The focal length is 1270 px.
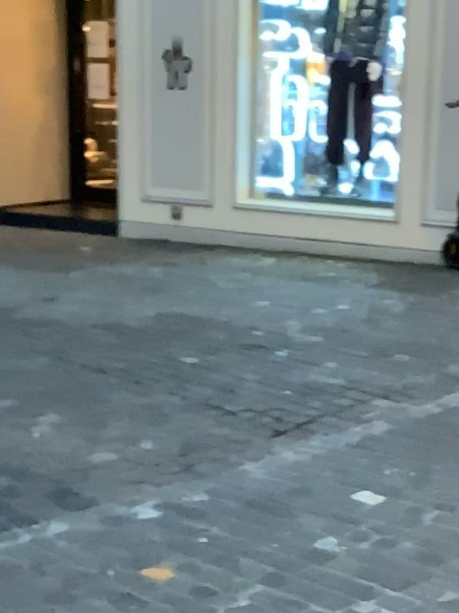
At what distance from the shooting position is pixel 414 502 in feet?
13.1

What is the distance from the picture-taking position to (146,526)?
150 inches

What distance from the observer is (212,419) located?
497 cm

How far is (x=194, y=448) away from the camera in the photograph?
181 inches
